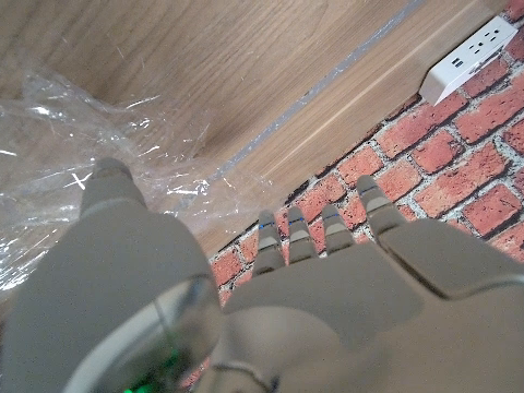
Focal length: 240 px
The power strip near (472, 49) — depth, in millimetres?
About 434 millimetres
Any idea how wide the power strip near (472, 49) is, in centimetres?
About 5.2 centimetres
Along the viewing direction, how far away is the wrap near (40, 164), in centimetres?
About 18.1 centimetres
